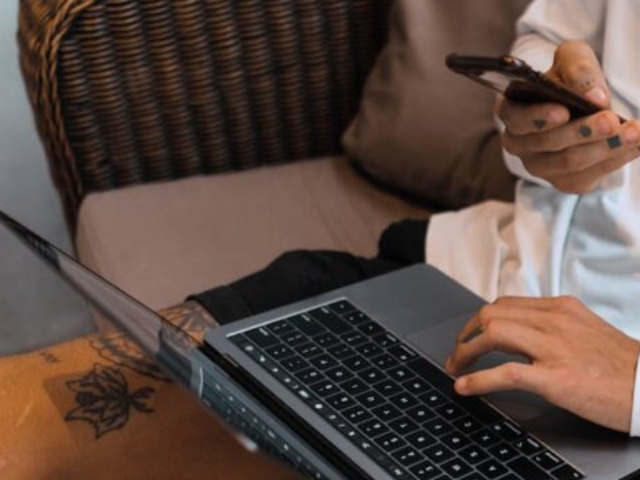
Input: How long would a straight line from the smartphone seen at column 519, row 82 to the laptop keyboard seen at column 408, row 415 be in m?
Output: 0.25 meters
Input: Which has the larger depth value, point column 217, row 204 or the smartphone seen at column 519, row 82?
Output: point column 217, row 204
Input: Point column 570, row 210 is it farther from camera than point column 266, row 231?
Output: nope
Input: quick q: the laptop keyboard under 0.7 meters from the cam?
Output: nope
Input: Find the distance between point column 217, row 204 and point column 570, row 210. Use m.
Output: 0.42 meters
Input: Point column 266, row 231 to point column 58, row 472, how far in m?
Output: 0.44 meters
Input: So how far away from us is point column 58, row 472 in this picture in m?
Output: 1.28 meters
